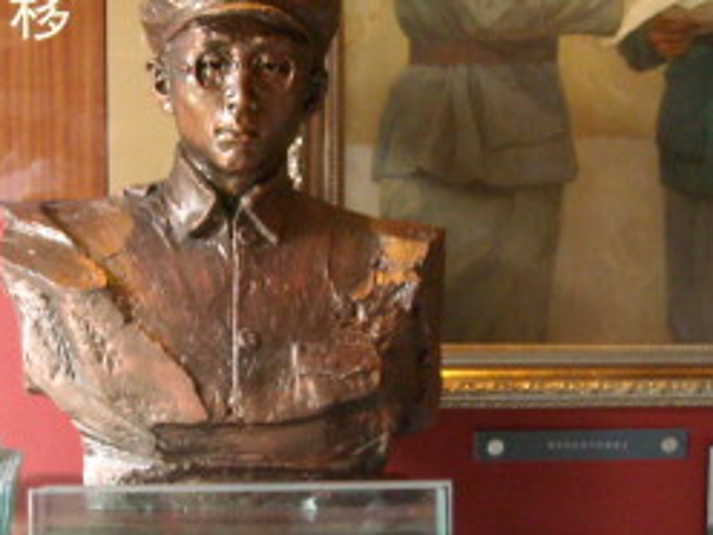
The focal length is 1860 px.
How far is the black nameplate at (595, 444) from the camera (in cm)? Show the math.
Edges: (474, 444), (688, 444)
Physical size ≈ 37.6 cm
Size in pixels = 688 - 474 = 214 px
Depth = focal length * physical size / size in pixels = 1860 * 37.6 / 214 = 326.8 cm
